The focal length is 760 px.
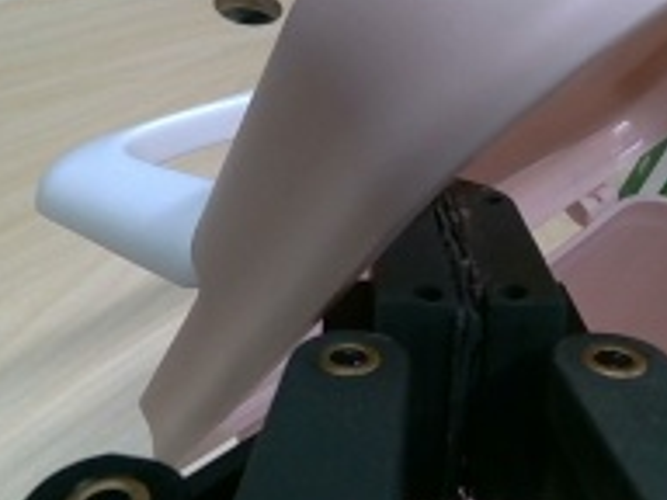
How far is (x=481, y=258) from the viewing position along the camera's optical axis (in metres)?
0.089

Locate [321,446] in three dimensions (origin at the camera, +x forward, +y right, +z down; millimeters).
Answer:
(62, -1, 16)

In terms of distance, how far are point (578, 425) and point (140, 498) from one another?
37 mm

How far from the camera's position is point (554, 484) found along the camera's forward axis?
3.07 inches

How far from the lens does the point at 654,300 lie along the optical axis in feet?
0.984

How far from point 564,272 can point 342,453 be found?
0.706ft

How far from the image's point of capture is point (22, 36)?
47.8cm

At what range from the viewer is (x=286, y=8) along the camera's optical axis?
54.9 centimetres

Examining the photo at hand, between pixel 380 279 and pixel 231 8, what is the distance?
1.662 ft

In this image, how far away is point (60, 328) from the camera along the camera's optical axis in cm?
34.8

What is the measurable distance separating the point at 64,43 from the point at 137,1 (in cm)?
6.9

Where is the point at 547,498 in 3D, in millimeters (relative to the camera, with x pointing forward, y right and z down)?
(80, 23, 26)

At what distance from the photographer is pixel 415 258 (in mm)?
90

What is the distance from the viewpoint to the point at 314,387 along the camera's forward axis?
2.75 inches

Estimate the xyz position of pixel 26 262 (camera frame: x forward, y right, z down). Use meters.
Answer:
(0.368, -0.146, 0.005)

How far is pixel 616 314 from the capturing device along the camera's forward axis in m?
0.303

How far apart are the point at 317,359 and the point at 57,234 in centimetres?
33.6
